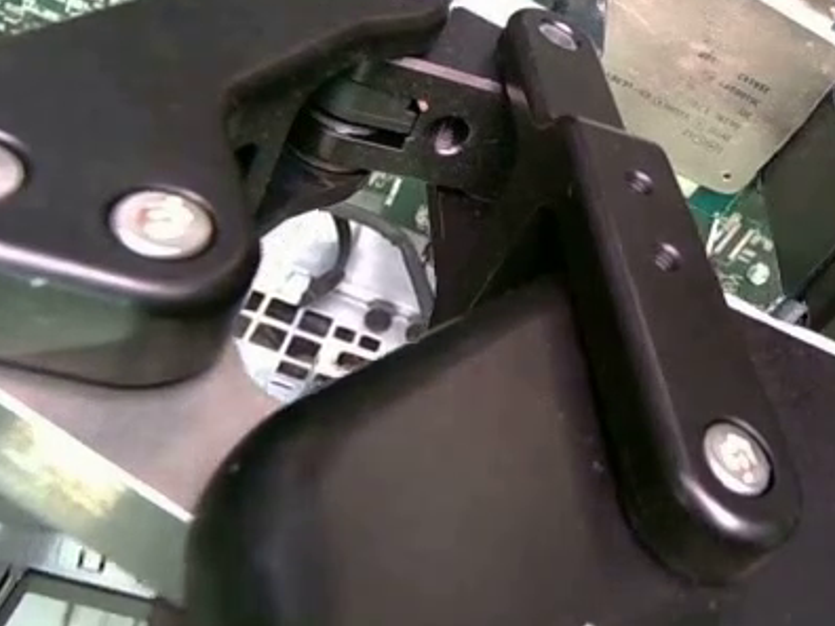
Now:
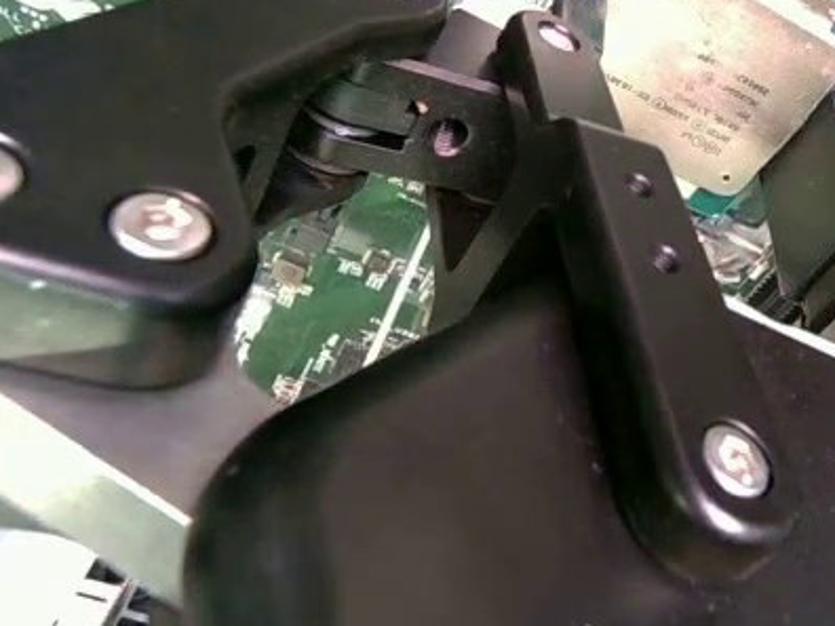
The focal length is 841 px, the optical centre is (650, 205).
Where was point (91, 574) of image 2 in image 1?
[278, 372]
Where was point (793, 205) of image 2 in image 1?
moved
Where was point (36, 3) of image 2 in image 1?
out of view
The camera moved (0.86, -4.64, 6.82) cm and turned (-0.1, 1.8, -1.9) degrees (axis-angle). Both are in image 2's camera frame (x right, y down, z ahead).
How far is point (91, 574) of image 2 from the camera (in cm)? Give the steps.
Same point in image 1: (278, 372)
Lens distortion: too large to triangulate
Estimated depth ≈ 22.5 cm
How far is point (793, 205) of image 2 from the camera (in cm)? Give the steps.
Same point in image 1: it moved, so can't triangulate
Estimated depth ≈ 15.2 cm
